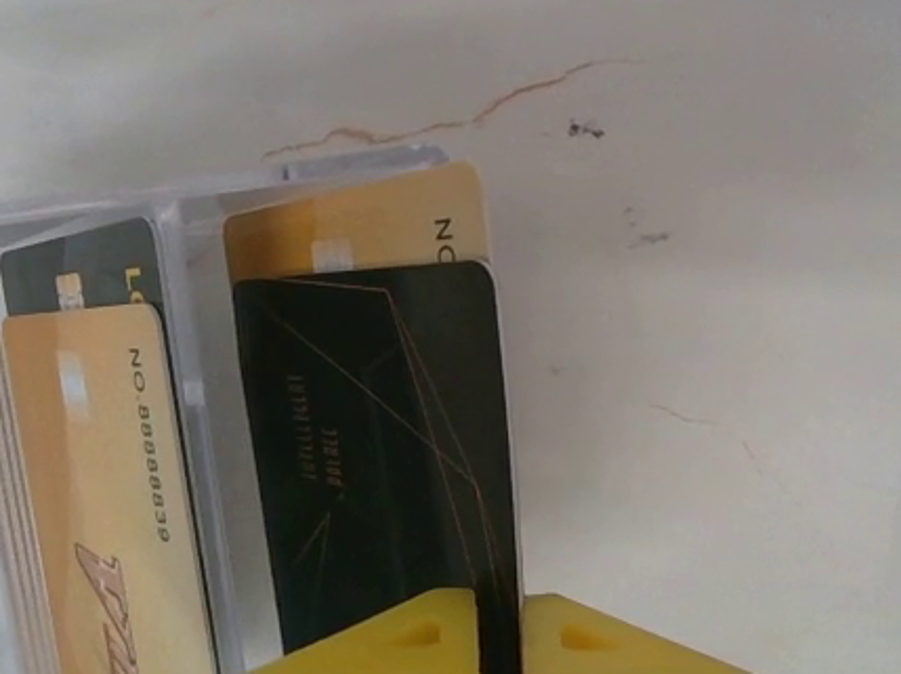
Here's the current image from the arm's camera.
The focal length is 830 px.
Is the gripper currently to the right of the black card at [376, 444], so that it must move left?

Yes.

Guess how far the black card at [376, 444] is from the lens. Tell me briefly.

The depth is 9.7 cm.

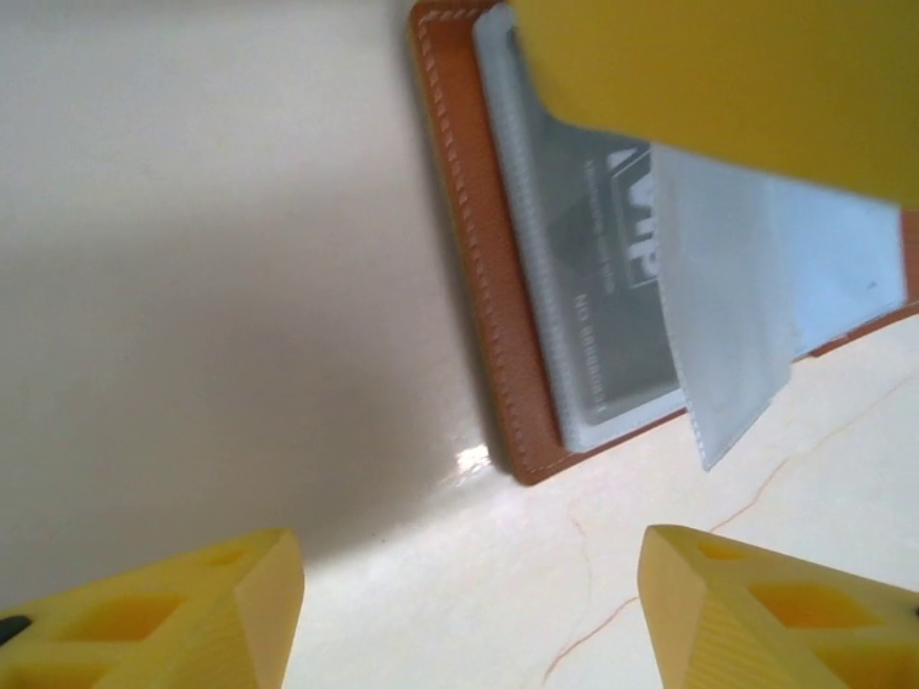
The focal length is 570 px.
Is the gripper currently to the right of the grey credit card at [596, 287], so that it must move left?

No.

Guess how far the grey credit card at [596, 287] is from the lens. Tell me briefly.

The depth is 12.9 cm.

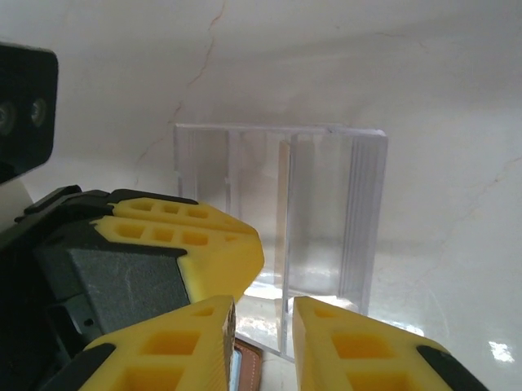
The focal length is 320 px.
Is the gripper currently to the right of the box at [326, 204], so that it must move left?

No.

Guess how far the box at [326, 204] is from the lens. Tell me briefly.

The depth is 18.2 cm.

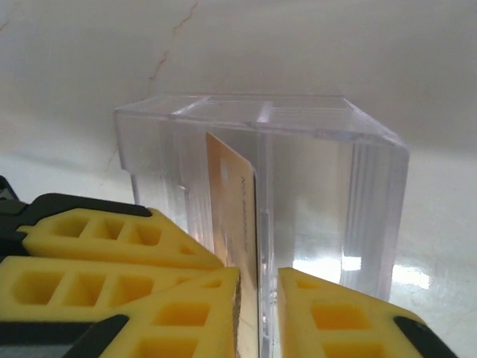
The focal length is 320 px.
Is the gripper currently to the right of the box at [321, 128], so that it must move left?

No.

Guess how far the box at [321, 128] is from the lens. Tell me briefly.

The depth is 13.1 cm.

